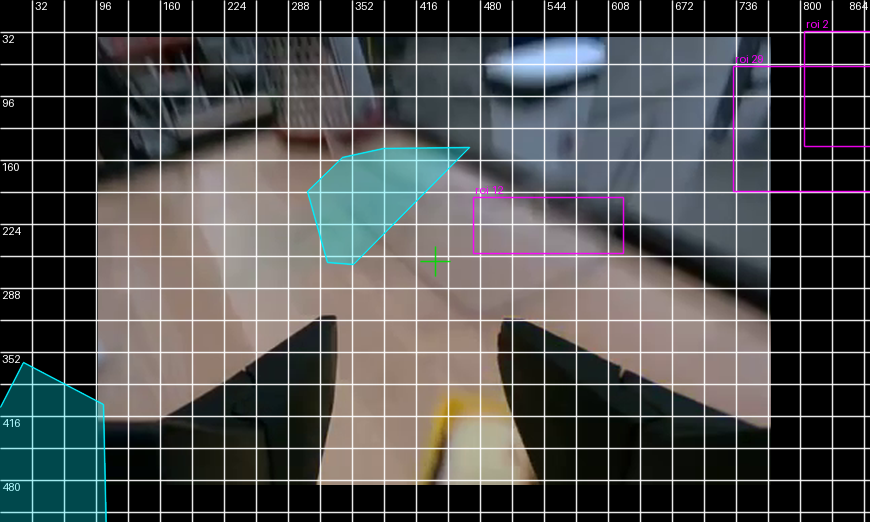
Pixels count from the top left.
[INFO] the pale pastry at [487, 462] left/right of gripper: right
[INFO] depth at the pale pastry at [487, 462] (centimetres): 18.8
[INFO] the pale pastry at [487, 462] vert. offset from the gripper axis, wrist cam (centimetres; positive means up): -9.3
